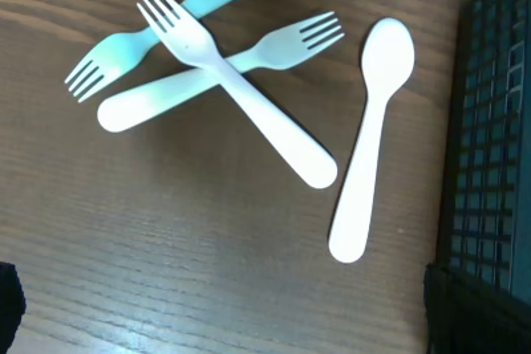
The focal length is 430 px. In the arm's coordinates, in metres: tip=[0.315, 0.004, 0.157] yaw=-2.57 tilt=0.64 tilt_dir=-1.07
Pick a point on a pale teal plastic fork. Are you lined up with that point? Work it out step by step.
Pale teal plastic fork: pixel (118, 52)
Where the gripper would land if it went straight down: (201, 240)
Offset right in the image ≈ -0.054 m
Offset up in the image ≈ 0.114 m
Image right, in the arm's axes = (cos(yaw), sin(yaw)) = (cos(-2.57), sin(-2.57)) = (-0.841, -0.541)
Image up, in the arm's axes = (-sin(yaw), cos(yaw)) = (0.541, -0.841)
Move = offset right · image right + offset up · image up = -0.054 · (-0.841, -0.541) + 0.114 · (0.541, -0.841) = (0.107, -0.067) m
New position = tip + move = (0.315, 0.004) + (0.107, -0.067) = (0.422, -0.063) m
Distance to move = √(0.107² + (-0.067)²) = 0.126 m
Lined up (within 0.02 m)? 0.126 ≥ 0.02, so no
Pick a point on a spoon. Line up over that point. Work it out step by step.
Spoon: pixel (390, 49)
Where the gripper would land if it went straight down: (201, 240)
Offset right in the image ≈ 0.121 m
Offset up in the image ≈ 0.123 m
Image right, in the arm's axes = (cos(yaw), sin(yaw)) = (cos(-2.57), sin(-2.57)) = (-0.841, -0.541)
Image up, in the arm's axes = (-sin(yaw), cos(yaw)) = (0.541, -0.841)
Move = offset right · image right + offset up · image up = 0.121 · (-0.841, -0.541) + 0.123 · (0.541, -0.841) = (-0.035, -0.169) m
New position = tip + move = (0.315, 0.004) + (-0.035, -0.169) = (0.280, -0.165) m
Distance to move = √((-0.035)² + (-0.169)²) = 0.173 m
Lined up before the move (within 0.02 m)? 0.173 ≥ 0.02, so no
